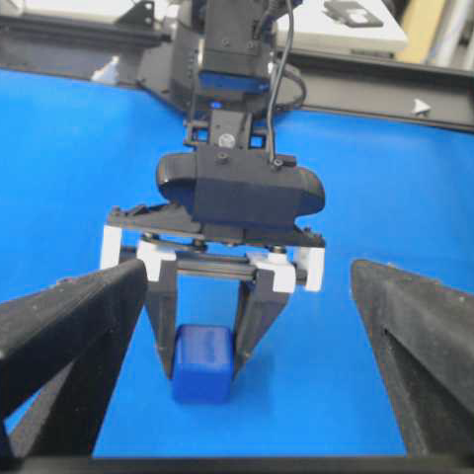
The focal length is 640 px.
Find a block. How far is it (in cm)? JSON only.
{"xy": [203, 364], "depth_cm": 41.8}
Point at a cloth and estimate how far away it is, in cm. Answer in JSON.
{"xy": [45, 178], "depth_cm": 60.9}
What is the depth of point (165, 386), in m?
0.458
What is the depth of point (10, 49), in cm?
79.1
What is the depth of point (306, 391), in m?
0.477
